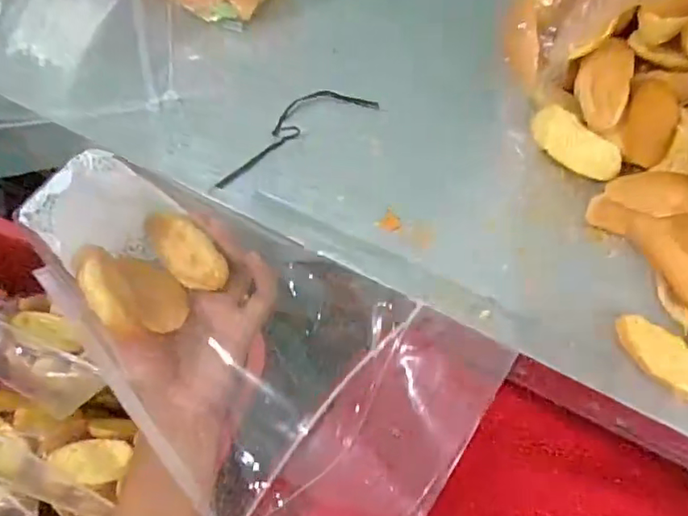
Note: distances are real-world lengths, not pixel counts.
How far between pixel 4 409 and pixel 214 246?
317 mm

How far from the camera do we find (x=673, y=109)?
0.47m

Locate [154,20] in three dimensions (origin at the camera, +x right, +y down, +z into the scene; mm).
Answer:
(-201, -252, 582)

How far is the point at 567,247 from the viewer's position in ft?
1.52

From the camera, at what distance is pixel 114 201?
1.271ft

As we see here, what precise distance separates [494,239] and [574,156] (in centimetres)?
9.6

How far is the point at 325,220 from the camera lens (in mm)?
482

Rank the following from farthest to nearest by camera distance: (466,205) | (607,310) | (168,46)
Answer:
(168,46) → (466,205) → (607,310)

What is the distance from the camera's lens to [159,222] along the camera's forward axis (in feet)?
1.37

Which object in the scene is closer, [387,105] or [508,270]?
[508,270]

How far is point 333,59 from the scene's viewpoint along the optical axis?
1.829ft

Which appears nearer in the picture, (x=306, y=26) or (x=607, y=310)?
(x=607, y=310)

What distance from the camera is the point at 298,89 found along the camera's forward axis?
0.55 m

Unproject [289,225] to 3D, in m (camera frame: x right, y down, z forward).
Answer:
(-0.047, -0.028, 0.472)

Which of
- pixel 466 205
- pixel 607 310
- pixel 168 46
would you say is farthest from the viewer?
pixel 168 46

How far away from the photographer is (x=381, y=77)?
0.54 metres

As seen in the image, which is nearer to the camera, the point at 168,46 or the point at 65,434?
the point at 65,434

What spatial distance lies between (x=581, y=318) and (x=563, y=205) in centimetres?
9.4

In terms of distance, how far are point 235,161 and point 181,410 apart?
0.767 feet

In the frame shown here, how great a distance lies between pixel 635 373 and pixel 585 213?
131 mm

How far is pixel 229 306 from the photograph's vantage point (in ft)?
1.29

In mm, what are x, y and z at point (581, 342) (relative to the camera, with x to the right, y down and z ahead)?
(187, 66, 444)

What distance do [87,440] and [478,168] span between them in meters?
0.44
